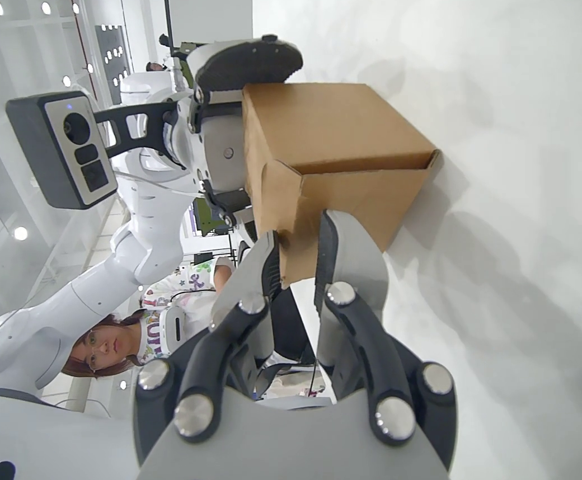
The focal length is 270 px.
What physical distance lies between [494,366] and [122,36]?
809.7cm

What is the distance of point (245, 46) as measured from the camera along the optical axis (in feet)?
0.409

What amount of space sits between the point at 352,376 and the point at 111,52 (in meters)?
8.129

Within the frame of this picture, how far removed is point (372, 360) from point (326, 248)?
0.046 meters

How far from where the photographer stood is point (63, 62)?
532.5 centimetres

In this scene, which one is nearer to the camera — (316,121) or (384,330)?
(384,330)

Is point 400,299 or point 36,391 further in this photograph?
point 36,391

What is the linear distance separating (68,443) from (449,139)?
0.539m

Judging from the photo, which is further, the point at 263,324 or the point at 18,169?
the point at 18,169

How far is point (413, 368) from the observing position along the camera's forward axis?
0.071 meters

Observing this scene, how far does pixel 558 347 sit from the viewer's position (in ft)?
0.269

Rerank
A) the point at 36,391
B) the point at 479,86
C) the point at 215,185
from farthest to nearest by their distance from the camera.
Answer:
1. the point at 36,391
2. the point at 215,185
3. the point at 479,86

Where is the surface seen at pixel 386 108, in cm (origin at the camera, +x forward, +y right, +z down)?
(14.5, 5.4, -7.5)

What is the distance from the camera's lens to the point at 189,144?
0.199m

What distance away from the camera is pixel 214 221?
1174 millimetres

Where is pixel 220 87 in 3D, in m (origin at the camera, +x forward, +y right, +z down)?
(0.148, -0.041, -0.087)

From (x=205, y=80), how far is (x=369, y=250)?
0.123 meters

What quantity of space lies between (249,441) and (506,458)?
0.433ft

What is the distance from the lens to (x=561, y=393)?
82mm

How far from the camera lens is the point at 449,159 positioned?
117 millimetres

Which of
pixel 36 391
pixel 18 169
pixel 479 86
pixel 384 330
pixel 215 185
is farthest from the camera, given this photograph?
pixel 18 169

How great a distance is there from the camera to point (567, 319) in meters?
0.079

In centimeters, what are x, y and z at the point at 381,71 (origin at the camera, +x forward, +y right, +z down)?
(15.3, 5.4, -10.3)
